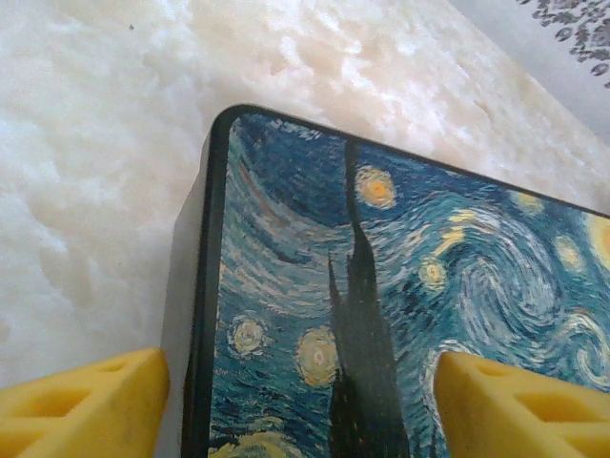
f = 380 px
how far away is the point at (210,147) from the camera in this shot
4.4 in
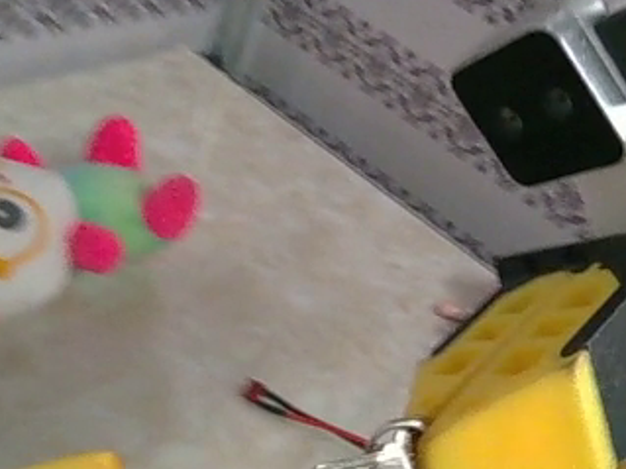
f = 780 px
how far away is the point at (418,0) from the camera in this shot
29.2 in
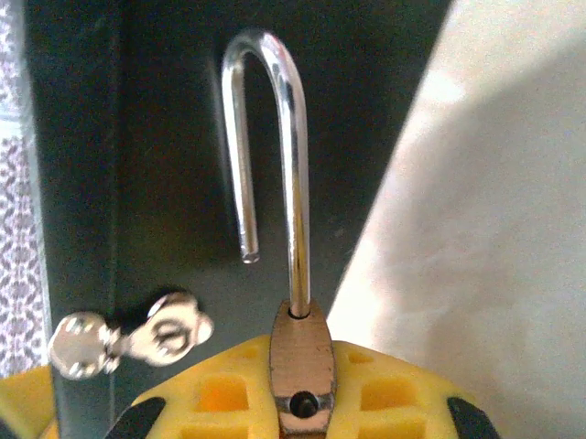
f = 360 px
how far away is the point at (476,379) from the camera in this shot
3.2 in
